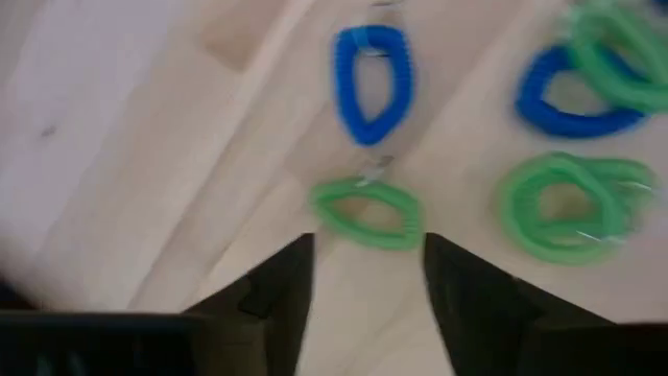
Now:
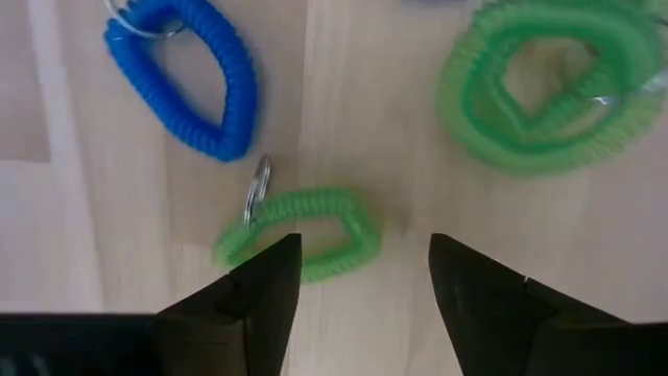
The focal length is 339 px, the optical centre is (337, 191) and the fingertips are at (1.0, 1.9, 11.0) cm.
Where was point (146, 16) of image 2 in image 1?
[369, 38]
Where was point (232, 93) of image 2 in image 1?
[391, 108]
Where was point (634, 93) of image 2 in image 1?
[602, 239]
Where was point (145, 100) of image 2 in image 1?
[330, 76]
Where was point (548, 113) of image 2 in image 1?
[552, 226]
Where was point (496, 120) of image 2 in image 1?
[522, 217]
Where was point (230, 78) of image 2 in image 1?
[395, 100]
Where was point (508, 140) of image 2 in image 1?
[525, 229]
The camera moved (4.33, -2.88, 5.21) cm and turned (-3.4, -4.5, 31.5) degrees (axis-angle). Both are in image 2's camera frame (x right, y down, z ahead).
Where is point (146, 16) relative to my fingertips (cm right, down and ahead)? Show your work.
Same point in image 1: (369, 38)
Lens distortion: small
Corrected for the turn = (369, 38) rotated by (3.4, 4.5, -31.5) degrees = (303, 13)
Disparity in x = 303 - 146 = 157 px
Pixels from centre = 303 - 337 = -34 px
Depth = (focal length × move right - pixels from centre × move ahead) / disparity = (339 × 4.33 - (-34) × 5.21) / 157 = (1467.87 - (-177.14)) / 157 = 1645.01 / 157 = 10.5 cm
Right of the camera = (x - centre x) × depth / focal length = (146 - 337) × 10.5 / 339 = -5.9 cm
Down from the camera = (y - centre y) × depth / focal length = (16 - 191) × 10.5 / 339 = -5.4 cm
Offset = (right, down, depth) - fingertips = (-5.9, -5.4, 10.5) - (1.0, 1.9, 11.0) = (-6.9, -7.3, -0.5) cm
Between the fingers? no
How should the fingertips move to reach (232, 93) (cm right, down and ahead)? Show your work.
Same point in image 1: (391, 108)
Lens distortion: small
Corrected for the turn = (391, 108) rotated by (3.4, 4.5, -31.5) degrees = (360, 63)
Disparity in x = 360 - 232 = 128 px
Pixels from centre = 360 - 337 = 23 px
Depth = (focal length × move right - pixels from centre × move ahead) / disparity = (339 × 4.33 - 23 × 5.21) / 128 = (1467.87 - 119.83) / 128 = 1348.04 / 128 = 10.5 cm
Right of the camera = (x - centre x) × depth / focal length = (232 - 337) × 10.5 / 339 = -3.3 cm
Down from the camera = (y - centre y) × depth / focal length = (93 - 191) × 10.5 / 339 = -3.0 cm
Offset = (right, down, depth) - fingertips = (-3.3, -3.0, 10.5) - (1.0, 1.9, 11.0) = (-4.3, -4.9, -0.5) cm
Between the fingers? no
